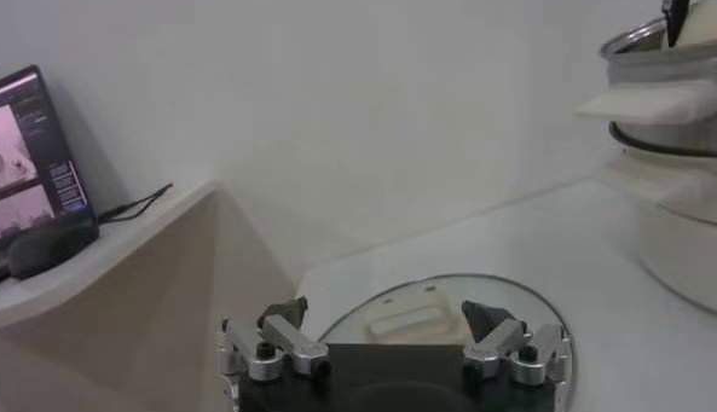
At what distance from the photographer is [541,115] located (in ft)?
1.93

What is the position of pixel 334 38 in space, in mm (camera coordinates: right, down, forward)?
(-35, -243, 577)

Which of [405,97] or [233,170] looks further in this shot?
[233,170]

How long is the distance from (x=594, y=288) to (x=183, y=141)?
2.014 ft

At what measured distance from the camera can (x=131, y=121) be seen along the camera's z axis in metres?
0.65

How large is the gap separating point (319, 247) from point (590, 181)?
449 millimetres

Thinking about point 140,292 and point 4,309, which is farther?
point 140,292

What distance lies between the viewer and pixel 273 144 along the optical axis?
2.101 feet

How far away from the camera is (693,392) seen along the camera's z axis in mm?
273

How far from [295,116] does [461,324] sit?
15.88 inches

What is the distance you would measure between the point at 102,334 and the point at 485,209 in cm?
77.7

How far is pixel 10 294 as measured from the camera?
0.40m

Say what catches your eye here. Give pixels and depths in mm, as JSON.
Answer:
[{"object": "side handle", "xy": [649, 103], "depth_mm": 256}]

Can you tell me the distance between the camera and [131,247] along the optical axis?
457mm

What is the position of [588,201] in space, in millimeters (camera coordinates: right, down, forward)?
(326, -7, 551)

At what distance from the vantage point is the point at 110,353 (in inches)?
32.13

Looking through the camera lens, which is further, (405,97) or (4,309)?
(405,97)

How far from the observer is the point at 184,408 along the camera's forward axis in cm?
86.1
